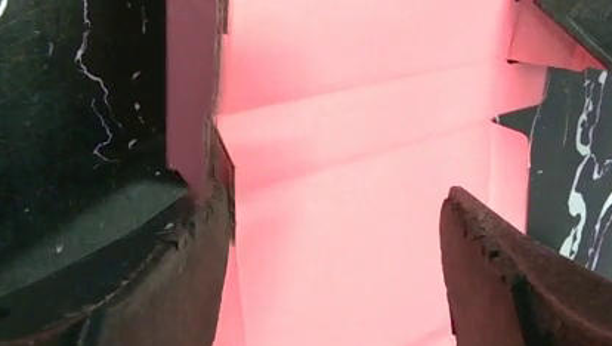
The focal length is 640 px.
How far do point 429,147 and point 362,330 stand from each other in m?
0.067

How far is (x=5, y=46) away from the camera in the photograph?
129mm

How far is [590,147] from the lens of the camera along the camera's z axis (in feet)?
1.039

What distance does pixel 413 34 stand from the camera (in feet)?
0.636

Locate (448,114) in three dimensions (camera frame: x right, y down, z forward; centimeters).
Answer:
(5.0, -2.0, 21.9)

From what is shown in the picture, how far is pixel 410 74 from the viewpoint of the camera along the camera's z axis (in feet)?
0.657

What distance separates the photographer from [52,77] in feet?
0.451

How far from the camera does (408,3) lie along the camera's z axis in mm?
188

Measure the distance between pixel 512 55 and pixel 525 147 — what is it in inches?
1.81

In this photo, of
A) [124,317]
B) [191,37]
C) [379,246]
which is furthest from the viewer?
[379,246]

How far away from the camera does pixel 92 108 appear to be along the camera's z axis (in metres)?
0.145

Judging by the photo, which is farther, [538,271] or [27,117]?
[27,117]

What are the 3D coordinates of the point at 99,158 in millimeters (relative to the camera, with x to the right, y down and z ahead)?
(-48, -4, 151)

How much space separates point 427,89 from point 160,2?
0.318ft

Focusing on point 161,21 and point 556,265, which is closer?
point 556,265

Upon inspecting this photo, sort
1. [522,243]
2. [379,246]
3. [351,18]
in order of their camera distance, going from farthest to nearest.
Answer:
1. [379,246]
2. [351,18]
3. [522,243]

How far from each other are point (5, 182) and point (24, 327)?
0.252 feet

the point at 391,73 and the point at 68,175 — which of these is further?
the point at 391,73

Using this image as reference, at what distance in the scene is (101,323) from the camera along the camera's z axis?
0.076 m

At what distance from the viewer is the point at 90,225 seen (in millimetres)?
157

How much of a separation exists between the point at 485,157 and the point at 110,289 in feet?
0.592

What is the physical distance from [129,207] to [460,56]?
0.118 meters

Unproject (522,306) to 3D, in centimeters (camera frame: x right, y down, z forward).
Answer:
(2.9, 1.8, 8.4)
